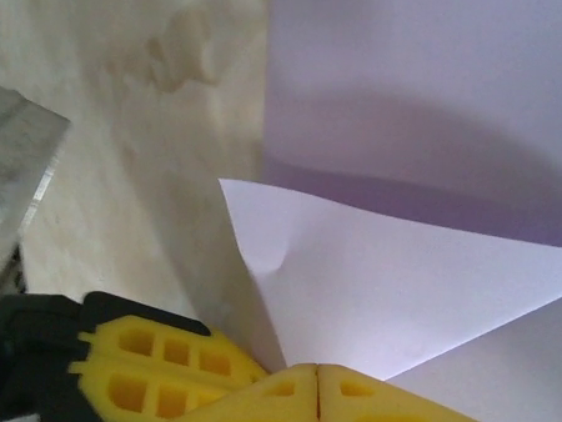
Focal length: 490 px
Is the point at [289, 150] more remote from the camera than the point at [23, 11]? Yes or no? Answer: no
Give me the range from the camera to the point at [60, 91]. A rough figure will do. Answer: The depth is 252 mm.
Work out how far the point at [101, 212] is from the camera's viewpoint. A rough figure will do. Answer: 236 mm.
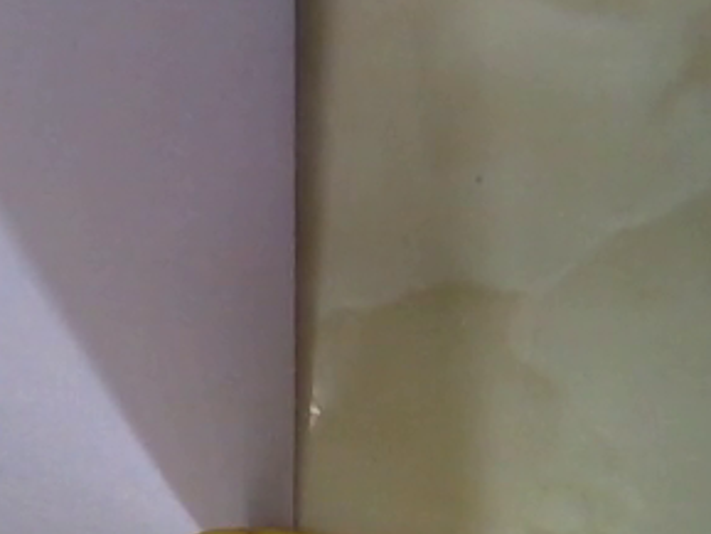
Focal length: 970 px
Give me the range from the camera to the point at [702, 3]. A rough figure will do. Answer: The depth is 65 mm.
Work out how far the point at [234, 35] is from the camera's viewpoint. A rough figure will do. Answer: 81 mm.
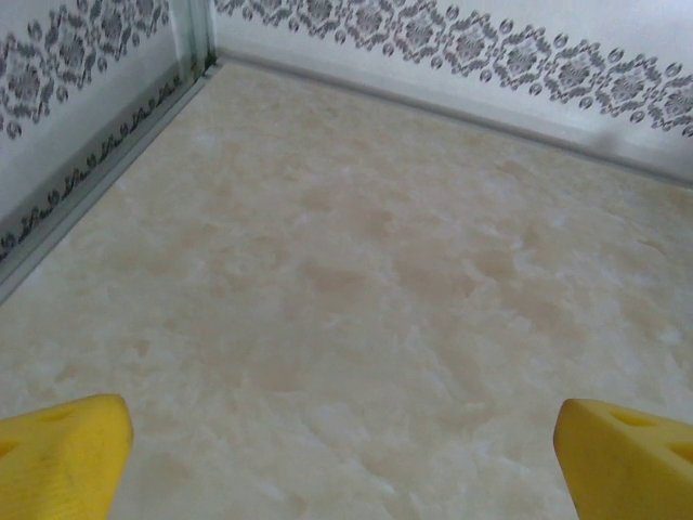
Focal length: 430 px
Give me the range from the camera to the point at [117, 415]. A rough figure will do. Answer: The depth is 90 mm.
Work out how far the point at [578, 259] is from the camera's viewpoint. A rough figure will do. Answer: 398 mm.
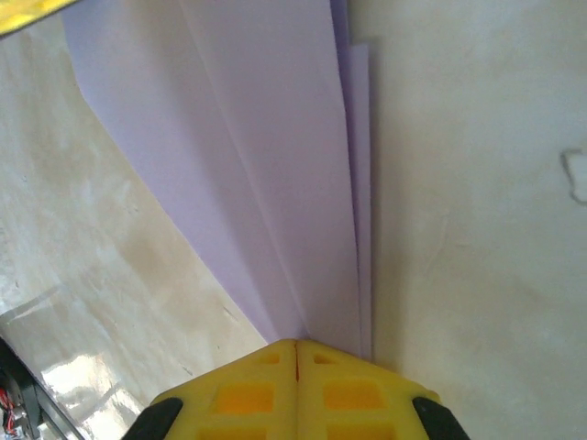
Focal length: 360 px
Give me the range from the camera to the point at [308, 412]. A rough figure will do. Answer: The depth is 60 mm.
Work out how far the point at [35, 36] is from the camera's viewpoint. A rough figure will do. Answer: 139 mm.
